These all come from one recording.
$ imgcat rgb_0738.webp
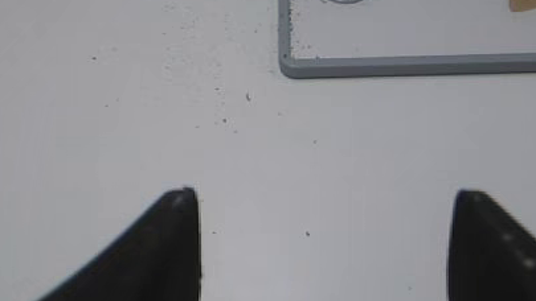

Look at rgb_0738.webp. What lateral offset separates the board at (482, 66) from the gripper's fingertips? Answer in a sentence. Measured sideways from the fingers, the position of the board at (482, 66) is 103 millimetres right.
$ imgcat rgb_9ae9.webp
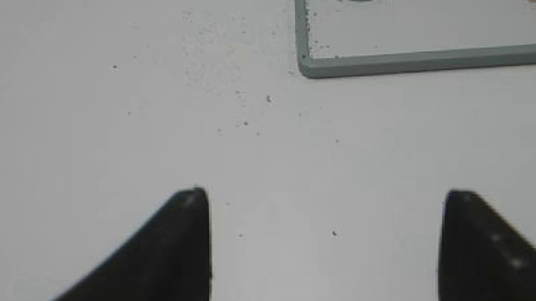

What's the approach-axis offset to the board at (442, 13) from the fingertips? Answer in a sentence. Looking down the gripper's axis, the fingertips are behind the board at (442, 13) by 321 millimetres.
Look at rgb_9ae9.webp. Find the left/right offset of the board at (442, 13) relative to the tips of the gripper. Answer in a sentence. The lateral shift required before the jaws line up with the board at (442, 13) is 83 millimetres right.
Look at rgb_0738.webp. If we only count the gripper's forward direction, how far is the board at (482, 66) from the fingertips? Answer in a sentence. The forward offset of the board at (482, 66) from the gripper's fingertips along the tool axis is 285 millimetres.
